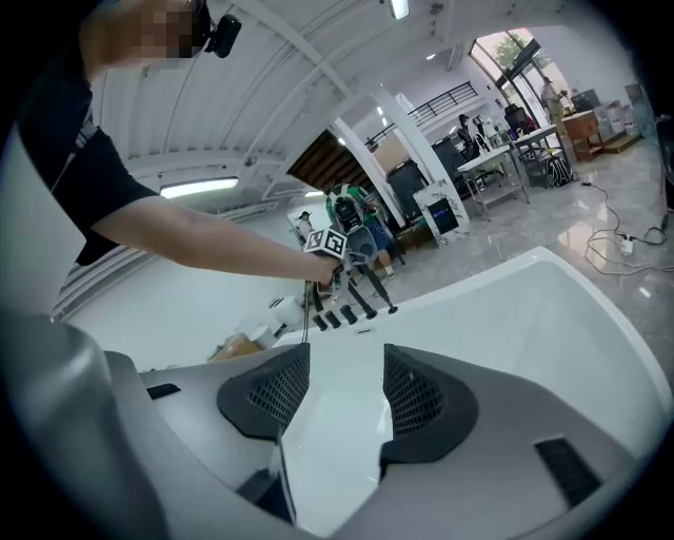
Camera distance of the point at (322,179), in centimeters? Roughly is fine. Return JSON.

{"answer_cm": 367}

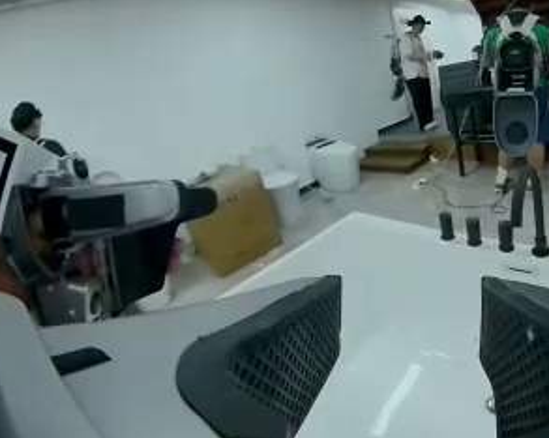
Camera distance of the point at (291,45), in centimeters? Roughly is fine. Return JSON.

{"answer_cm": 300}

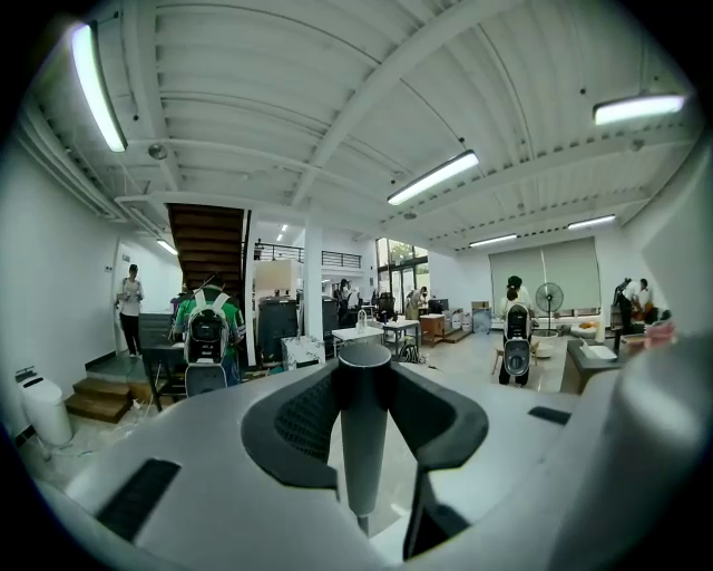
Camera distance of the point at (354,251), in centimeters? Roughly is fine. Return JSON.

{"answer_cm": 556}

